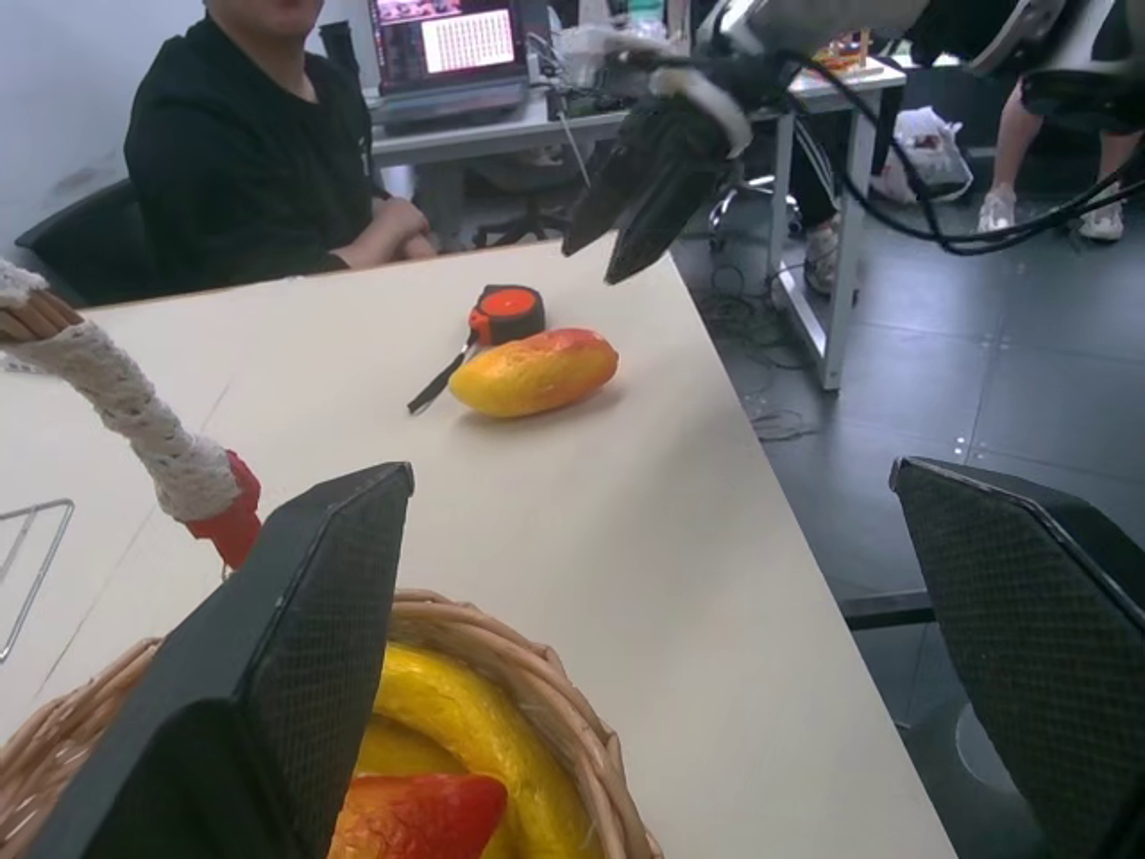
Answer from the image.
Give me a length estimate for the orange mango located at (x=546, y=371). 11 centimeters
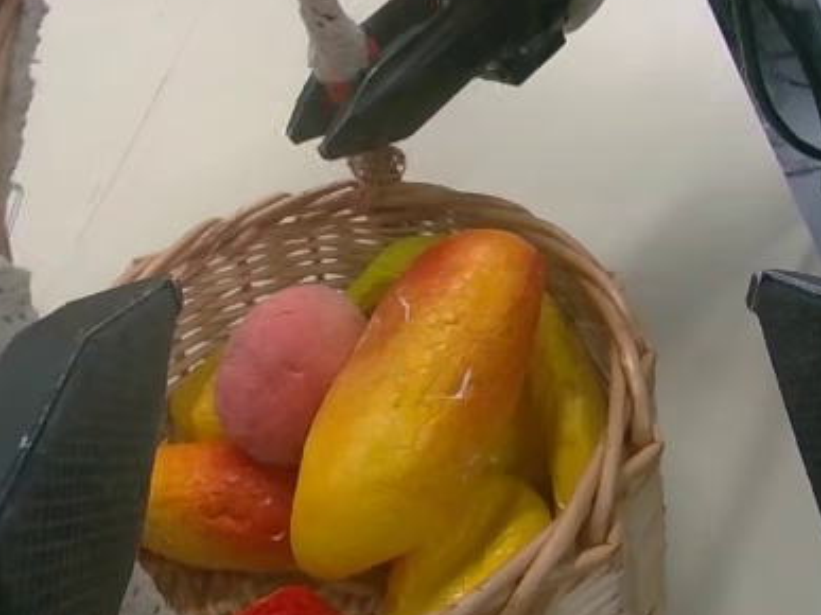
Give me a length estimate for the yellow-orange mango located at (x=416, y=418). 11 centimeters
